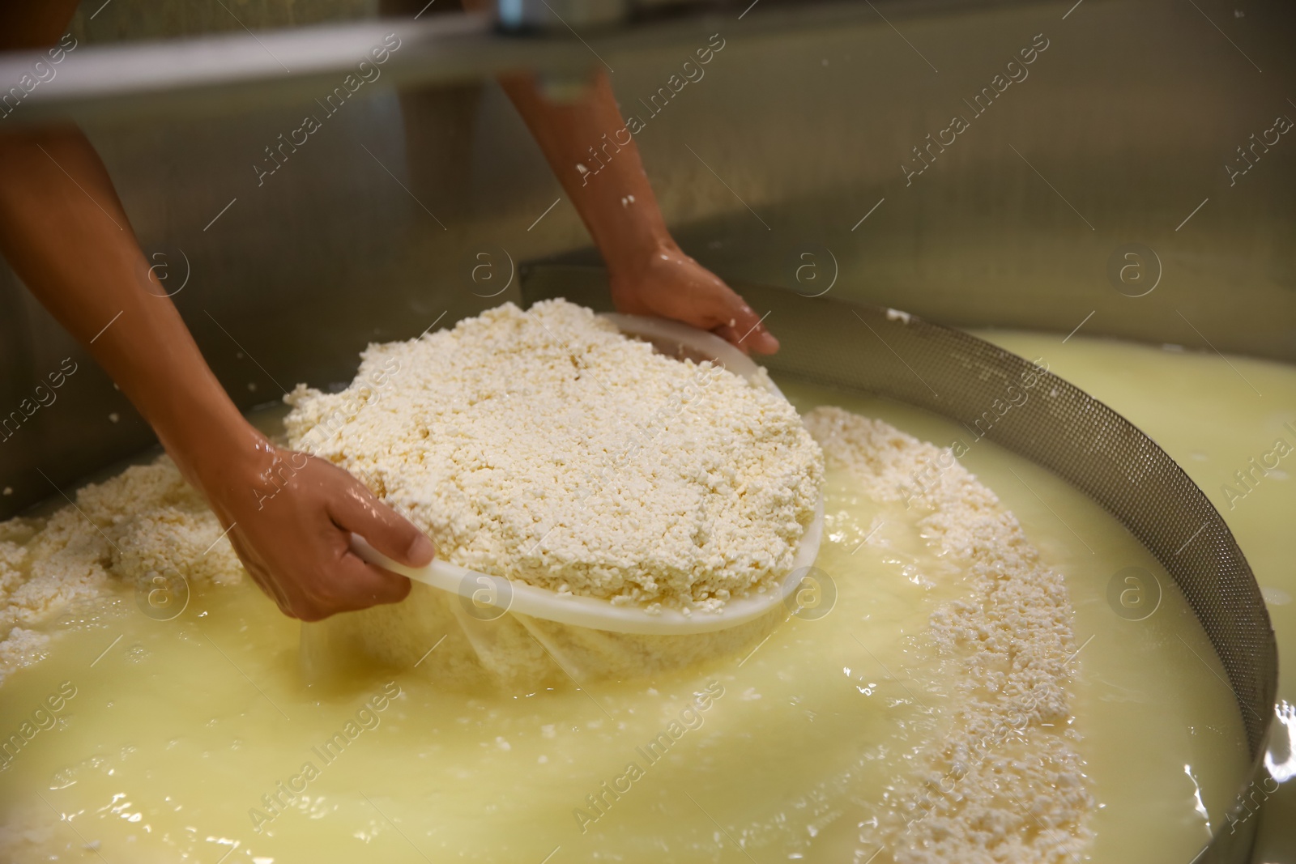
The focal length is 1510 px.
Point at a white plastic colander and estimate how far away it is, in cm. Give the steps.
Position in the image: (543, 615)
Endpoints: (314, 676), (820, 498)
Size in the image = sqrt((820 - 314)**2 + (676 - 498)**2) = 536 px
Real size ~ 36.0 cm
Distance = focal length * real size / size in the image = 1510 * 36.0 / 536 = 101.4 cm
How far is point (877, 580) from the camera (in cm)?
113.9
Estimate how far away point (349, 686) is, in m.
1.043
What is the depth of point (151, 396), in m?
1.016
